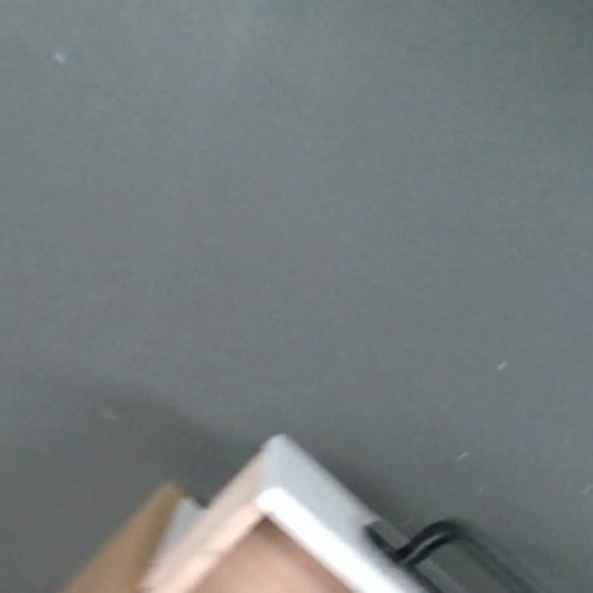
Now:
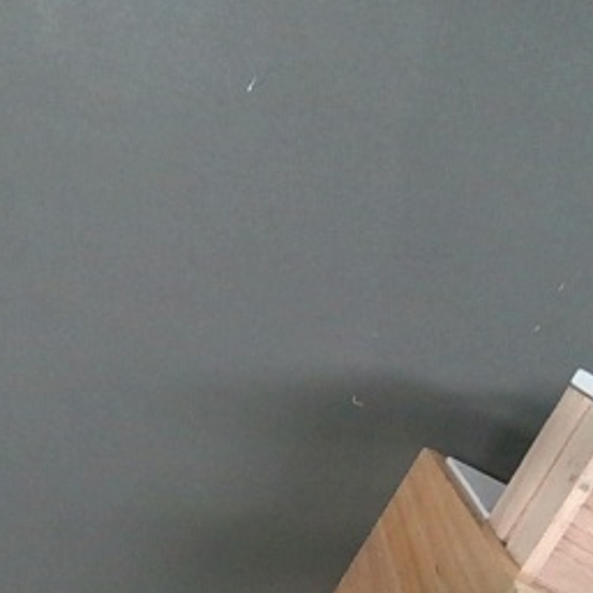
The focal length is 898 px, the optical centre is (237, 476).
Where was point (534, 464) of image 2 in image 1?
[202, 522]
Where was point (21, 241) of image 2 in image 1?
out of view
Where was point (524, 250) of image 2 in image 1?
[312, 304]
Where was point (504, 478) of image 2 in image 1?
hidden
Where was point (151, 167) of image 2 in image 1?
out of view
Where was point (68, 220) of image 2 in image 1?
out of view
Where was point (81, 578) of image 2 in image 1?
out of view
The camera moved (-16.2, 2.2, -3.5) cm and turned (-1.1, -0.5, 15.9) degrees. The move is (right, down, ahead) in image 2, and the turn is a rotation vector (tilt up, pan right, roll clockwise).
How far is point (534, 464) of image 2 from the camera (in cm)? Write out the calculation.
Same point in image 1: (202, 522)
Lens distortion: small
With the camera's turn undone = (202, 522) rotated by (1.1, 0.5, -15.9) degrees = (221, 512)
Disparity in x = 221 - 534 = -313 px
Pixels from centre = 221 - 237 = -16 px
Depth = (focal length * move right - pixels from centre * move ahead) / disparity = (898 * (-16.2) - (-16) * (-3.5)) / (-313) = (-14547.6 - 56) / (-313) = -14603.6 / (-313) = 46.7 cm
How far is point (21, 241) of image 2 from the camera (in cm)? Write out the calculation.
Same point in image 1: out of view, so can't triangulate
Depth by eye: about 55.0 cm
